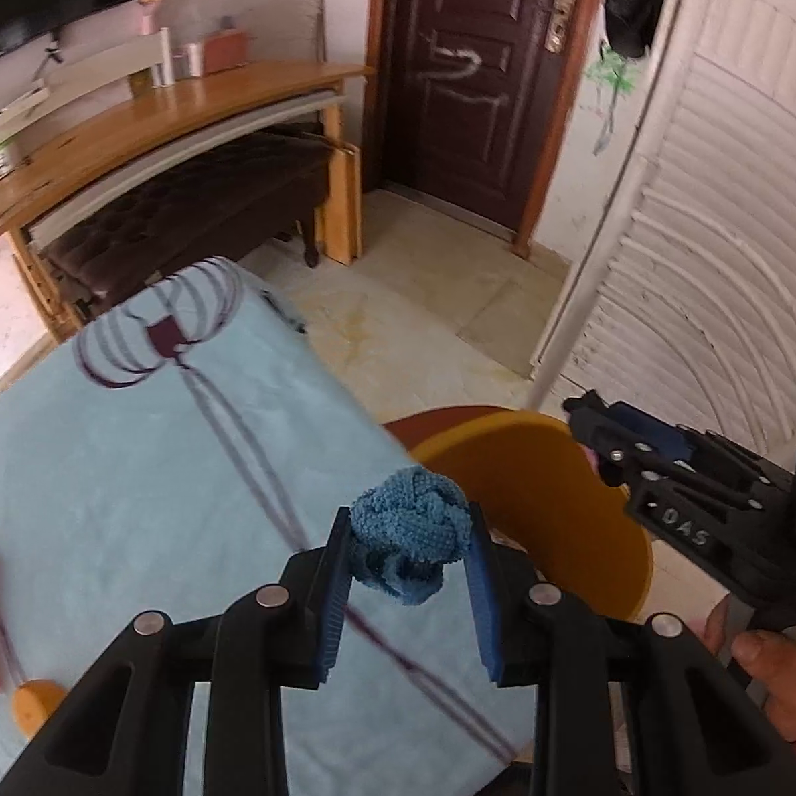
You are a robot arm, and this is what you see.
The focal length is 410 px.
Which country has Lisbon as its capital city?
Portugal

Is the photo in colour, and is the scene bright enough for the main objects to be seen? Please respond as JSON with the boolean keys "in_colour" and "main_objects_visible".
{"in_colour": true, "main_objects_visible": true}

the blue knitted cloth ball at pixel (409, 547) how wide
3.8 cm

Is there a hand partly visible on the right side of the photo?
Yes, part of a hand is visible on the right side.

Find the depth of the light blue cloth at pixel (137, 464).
20.1 cm

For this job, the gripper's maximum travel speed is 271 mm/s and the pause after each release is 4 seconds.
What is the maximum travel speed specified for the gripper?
271 mm/s

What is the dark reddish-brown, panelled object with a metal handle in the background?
A door

